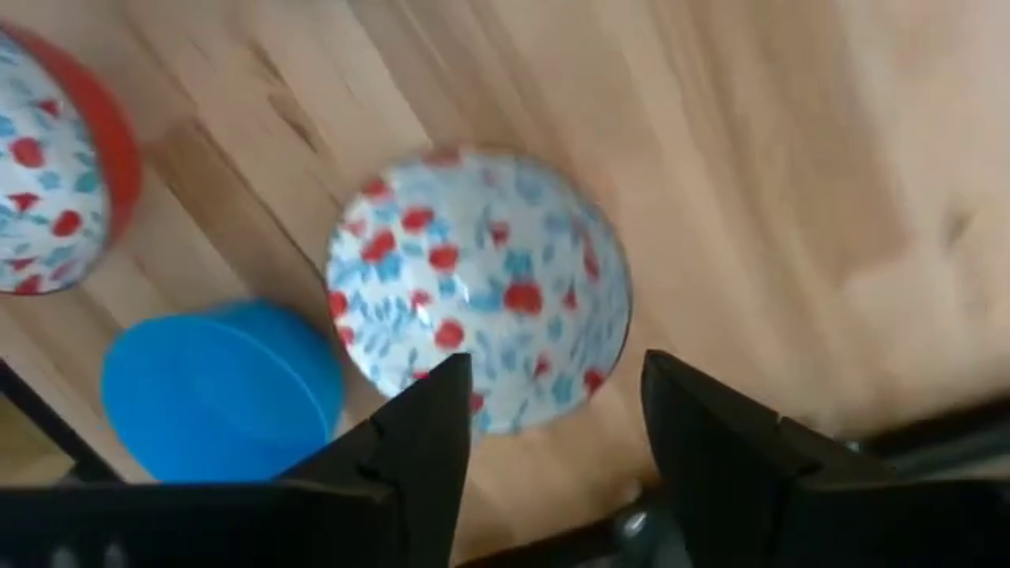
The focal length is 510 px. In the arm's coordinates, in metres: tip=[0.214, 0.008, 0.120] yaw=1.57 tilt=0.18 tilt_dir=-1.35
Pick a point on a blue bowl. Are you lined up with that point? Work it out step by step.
Blue bowl: at (221, 392)
Where the gripper would land: (583, 239)
Gap right in the picture ≈ -0.209 m
Gap up in the picture ≈ -0.117 m
Picture right, in the arm's axes = (cos(yaw), sin(yaw)) = (cos(1.57), sin(1.57)) = (0.001, 1.000)
Picture up, in the arm's axes = (-sin(yaw), cos(yaw)) = (-1.000, 0.001)
Move = gap right × picture right + gap up × picture up = -0.209 × (0.001, 1.000) + (-0.117) × (-1.000, 0.001) = (0.117, -0.209) m
Goal = tip + move = (0.214, 0.008) + (0.117, -0.209) = (0.331, -0.201) m
Length of the move = √(0.117² + (-0.209)²) = 0.240 m
Lined up (within 0.02 m)? 0.240 ≥ 0.02, so no
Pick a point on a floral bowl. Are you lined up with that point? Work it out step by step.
Floral bowl: at (478, 291)
Where the gripper would land: (583, 239)
Gap right in the picture ≈ -0.038 m
Gap up in the picture ≈ -0.017 m
Picture right, in the arm's axes = (cos(yaw), sin(yaw)) = (cos(1.57), sin(1.57)) = (0.001, 1.000)
Picture up, in the arm's axes = (-sin(yaw), cos(yaw)) = (-1.000, 0.001)
Move = gap right × picture right + gap up × picture up = -0.038 × (0.001, 1.000) + (-0.017) × (-1.000, 0.001) = (0.017, -0.038) m
Goal = tip + move = (0.214, 0.008) + (0.017, -0.038) = (0.231, -0.030) m
Length of the move = √(0.017² + (-0.038)²) = 0.042 m
Lined up (within 0.02 m)? 0.042 ≥ 0.02, so no
